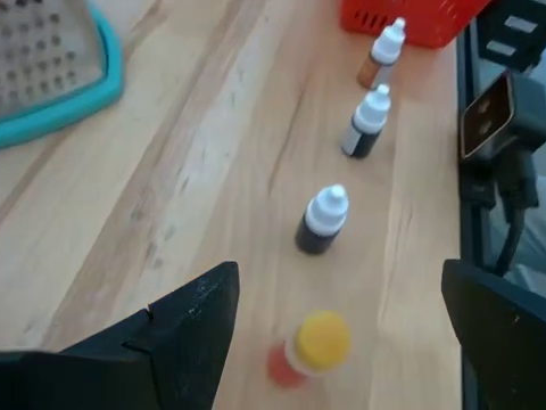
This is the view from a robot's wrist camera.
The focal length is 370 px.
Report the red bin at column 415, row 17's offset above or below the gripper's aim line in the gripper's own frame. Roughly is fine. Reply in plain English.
You'd move 0.10m up.

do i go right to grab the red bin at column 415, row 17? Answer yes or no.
yes

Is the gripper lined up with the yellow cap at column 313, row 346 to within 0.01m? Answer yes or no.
no

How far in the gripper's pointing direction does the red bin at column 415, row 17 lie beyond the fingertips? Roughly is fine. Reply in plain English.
I'd say 0.20m.

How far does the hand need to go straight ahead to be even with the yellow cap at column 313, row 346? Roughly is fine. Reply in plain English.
That'd be 0.01m.

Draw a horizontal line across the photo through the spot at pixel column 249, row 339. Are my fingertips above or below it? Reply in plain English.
The fingertips appear above the spot at pixel column 249, row 339 in the photo.

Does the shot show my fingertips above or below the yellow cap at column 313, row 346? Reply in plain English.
In the shot, the fingertips are above the yellow cap at column 313, row 346.

